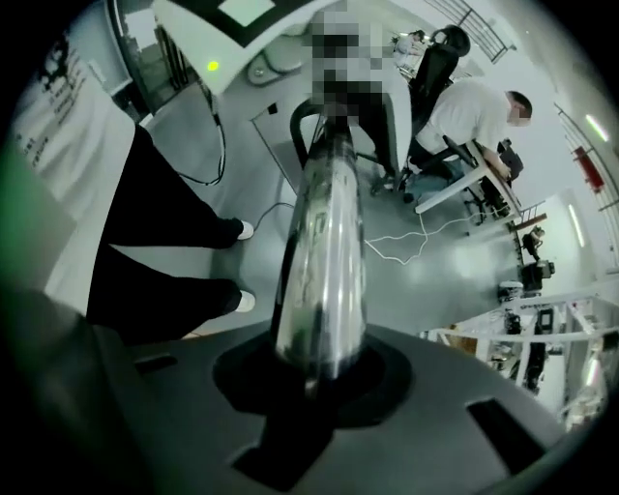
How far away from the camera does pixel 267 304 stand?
770mm

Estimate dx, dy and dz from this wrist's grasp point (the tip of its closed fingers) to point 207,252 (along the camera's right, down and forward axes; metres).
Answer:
(-0.648, -0.004, 0.663)

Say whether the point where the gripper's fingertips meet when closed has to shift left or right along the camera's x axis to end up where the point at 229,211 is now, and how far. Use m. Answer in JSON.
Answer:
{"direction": "left", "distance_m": 0.543}

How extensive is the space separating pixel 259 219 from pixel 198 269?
19.12 inches

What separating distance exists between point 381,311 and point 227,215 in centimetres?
118.1

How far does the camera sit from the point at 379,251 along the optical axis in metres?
0.994

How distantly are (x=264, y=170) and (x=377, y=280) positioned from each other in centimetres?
112.1

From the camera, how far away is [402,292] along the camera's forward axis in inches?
37.16

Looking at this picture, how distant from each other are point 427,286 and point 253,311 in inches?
51.45

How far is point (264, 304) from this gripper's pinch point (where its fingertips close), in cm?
77.0

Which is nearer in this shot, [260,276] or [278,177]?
[260,276]

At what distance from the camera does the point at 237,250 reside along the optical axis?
803 millimetres

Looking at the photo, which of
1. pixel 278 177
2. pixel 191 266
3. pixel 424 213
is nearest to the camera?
pixel 191 266

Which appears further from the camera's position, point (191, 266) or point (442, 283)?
point (442, 283)

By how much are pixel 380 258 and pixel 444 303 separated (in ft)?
2.690

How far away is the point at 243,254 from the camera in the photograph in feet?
2.646

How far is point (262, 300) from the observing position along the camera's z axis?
768mm

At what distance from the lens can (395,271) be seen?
978 mm

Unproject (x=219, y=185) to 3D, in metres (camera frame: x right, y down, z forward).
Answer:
(-0.677, -0.421, 0.878)

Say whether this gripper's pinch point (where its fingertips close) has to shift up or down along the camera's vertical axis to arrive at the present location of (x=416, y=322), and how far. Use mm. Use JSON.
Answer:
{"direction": "down", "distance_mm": 535}

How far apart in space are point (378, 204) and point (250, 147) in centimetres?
115.8

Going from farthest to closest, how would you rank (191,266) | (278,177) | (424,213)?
(424,213)
(278,177)
(191,266)

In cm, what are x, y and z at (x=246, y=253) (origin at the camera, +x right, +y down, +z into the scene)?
(-40.8, 5.3, 81.3)

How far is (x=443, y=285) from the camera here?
105.6cm

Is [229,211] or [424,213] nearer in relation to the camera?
[229,211]

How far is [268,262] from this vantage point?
0.830m

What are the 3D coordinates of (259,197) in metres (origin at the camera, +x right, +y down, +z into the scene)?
(-0.370, -0.314, 0.913)
